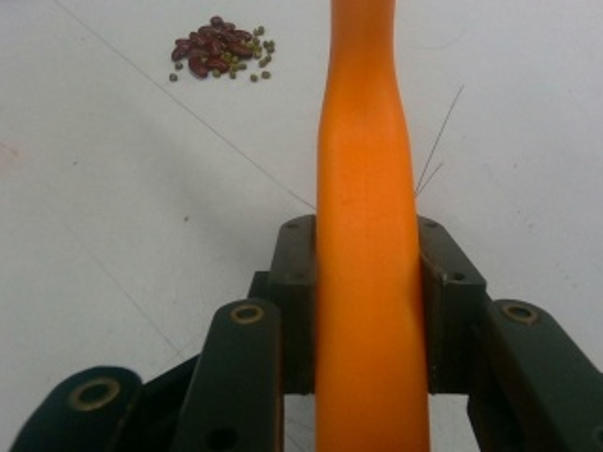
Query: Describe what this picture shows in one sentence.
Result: A black gripper holds a long orange object, perhaps a handle, above a whitish surface with a small pile of dark red beans and smaller green ones on it.
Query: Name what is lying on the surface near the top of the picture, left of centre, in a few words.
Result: a small pile of red and green beans
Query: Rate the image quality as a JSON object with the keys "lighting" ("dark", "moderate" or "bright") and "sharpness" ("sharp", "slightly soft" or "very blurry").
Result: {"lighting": "moderate", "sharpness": "slightly soft"}
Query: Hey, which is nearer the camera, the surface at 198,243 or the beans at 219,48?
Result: Going with the surface at 198,243.
